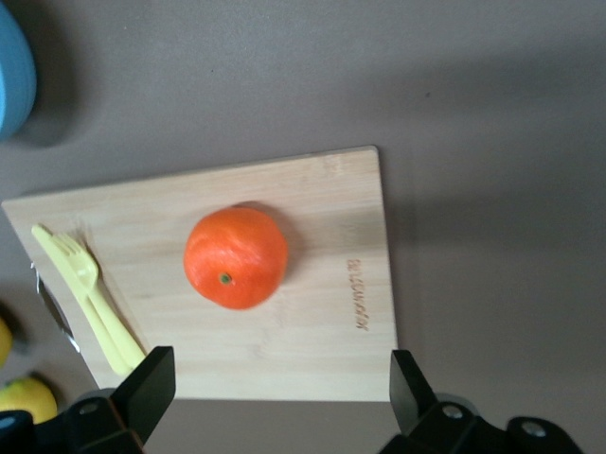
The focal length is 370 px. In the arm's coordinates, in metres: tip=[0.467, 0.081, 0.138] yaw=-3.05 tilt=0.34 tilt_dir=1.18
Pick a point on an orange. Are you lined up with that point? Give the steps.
Orange: at (235, 257)
Going straight down, the gripper lands at: (320, 244)
Gap right in the picture: about -0.049 m
Gap up in the picture: about 0.014 m (measured parallel to the ground, though from here the point appears below the landing spot)
Picture right, in the arm's axes = (cos(yaw), sin(yaw)) = (cos(-3.05), sin(-3.05)) = (-0.996, -0.091)
Picture up, in the arm's axes = (-sin(yaw), cos(yaw)) = (0.091, -0.996)
Move = gap right * picture right + gap up * picture up = -0.049 * (-0.996, -0.091) + 0.014 * (0.091, -0.996) = (0.050, -0.009) m
Goal = tip + move = (0.467, 0.081) + (0.050, -0.009) = (0.517, 0.072) m
Length of the move = sqrt(0.050^2 + (-0.009)^2) = 0.051 m
Lined up (within 0.02 m)? 0.051 >= 0.02, so no
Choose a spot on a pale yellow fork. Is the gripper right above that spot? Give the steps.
Pale yellow fork: at (84, 270)
Going straight down, the gripper lands at: (320, 244)
Gap right in the picture: about -0.216 m
Gap up in the picture: about -0.034 m
Picture right, in the arm's axes = (cos(yaw), sin(yaw)) = (cos(-3.05), sin(-3.05)) = (-0.996, -0.091)
Picture up, in the arm's axes = (-sin(yaw), cos(yaw)) = (0.091, -0.996)
Move = gap right * picture right + gap up * picture up = -0.216 * (-0.996, -0.091) + (-0.034) * (0.091, -0.996) = (0.212, 0.054) m
Goal = tip + move = (0.467, 0.081) + (0.212, 0.054) = (0.679, 0.135) m
Length of the move = sqrt(0.212^2 + 0.054^2) = 0.219 m
Lined up (within 0.02 m)? 0.219 >= 0.02, so no
